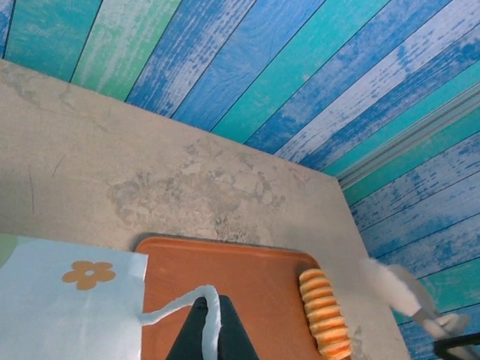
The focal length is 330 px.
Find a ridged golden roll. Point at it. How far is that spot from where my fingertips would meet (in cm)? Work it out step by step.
Where the fingertips would meet: pixel (212, 314), depth ≈ 9.5 cm
Ridged golden roll: pixel (324, 312), depth ≈ 52.9 cm
Forward = object depth - fingertip depth = 52.9 - 9.5 = 43.4 cm
Right of the fingertips ≈ 18.3 cm
Down from the fingertips ≈ 14.9 cm
Straight-line distance = sqrt(forward^2 + right^2 + down^2) = sqrt(43.4^2 + 18.3^2 + 14.9^2) = 49.4 cm
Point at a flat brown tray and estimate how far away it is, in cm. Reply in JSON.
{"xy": [251, 279], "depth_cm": 52.1}
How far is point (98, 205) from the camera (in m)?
0.433
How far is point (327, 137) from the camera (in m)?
0.786
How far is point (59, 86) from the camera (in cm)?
49.6
